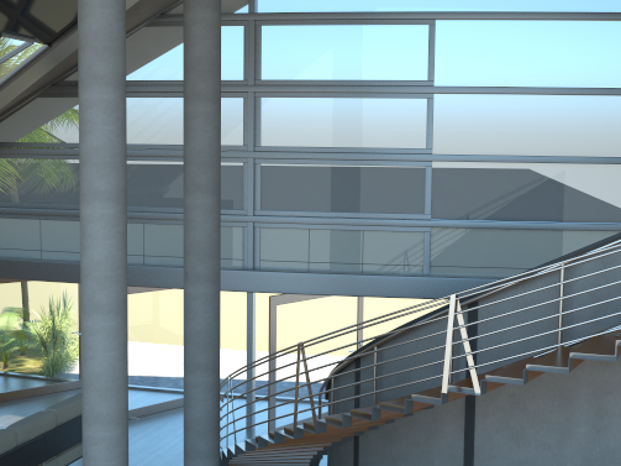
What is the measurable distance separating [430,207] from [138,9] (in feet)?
15.5

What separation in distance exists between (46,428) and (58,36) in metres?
5.09

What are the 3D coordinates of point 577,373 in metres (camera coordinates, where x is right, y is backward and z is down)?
(2.34, -9.47, 1.23)

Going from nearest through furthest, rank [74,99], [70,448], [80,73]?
1. [80,73]
2. [70,448]
3. [74,99]

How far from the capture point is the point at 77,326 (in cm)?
1796

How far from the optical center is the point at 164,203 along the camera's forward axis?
51.3 ft

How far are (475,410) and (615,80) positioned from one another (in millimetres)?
6114

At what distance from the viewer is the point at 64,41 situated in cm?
1433

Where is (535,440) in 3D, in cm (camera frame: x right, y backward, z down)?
(202, -970, 186)

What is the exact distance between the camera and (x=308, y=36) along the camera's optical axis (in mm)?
14908

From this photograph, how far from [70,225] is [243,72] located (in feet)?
11.4

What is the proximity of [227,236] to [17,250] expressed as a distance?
3.41 m

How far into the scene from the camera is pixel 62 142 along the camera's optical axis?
52.9 feet

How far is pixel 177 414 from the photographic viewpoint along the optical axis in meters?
16.3

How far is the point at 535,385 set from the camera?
9.68m

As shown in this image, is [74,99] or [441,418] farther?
[74,99]

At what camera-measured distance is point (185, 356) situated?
11.4 meters

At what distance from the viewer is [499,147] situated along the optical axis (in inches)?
572

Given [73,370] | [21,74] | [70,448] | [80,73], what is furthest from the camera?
[73,370]

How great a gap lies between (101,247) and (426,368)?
341 cm

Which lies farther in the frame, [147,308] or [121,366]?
[147,308]

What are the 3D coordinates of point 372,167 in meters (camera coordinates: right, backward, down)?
(0.84, -14.84, -0.88)
